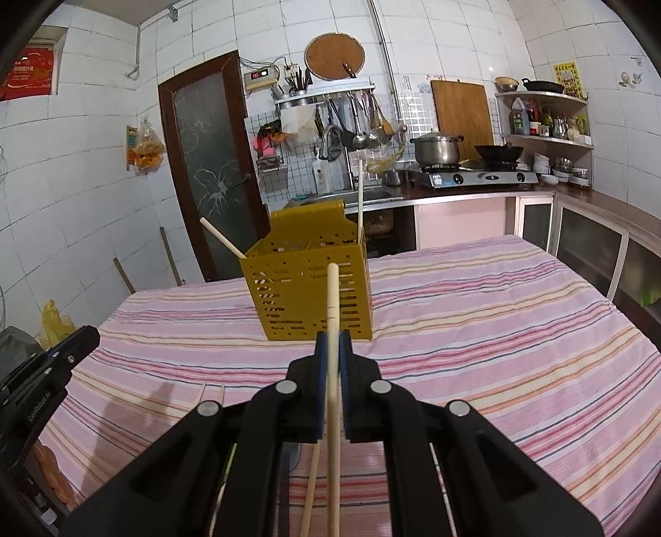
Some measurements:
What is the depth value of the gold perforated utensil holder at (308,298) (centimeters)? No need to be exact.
31
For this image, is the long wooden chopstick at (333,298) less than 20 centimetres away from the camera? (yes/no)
yes
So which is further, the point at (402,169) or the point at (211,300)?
point at (402,169)
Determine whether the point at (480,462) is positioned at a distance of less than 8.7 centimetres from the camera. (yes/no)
yes
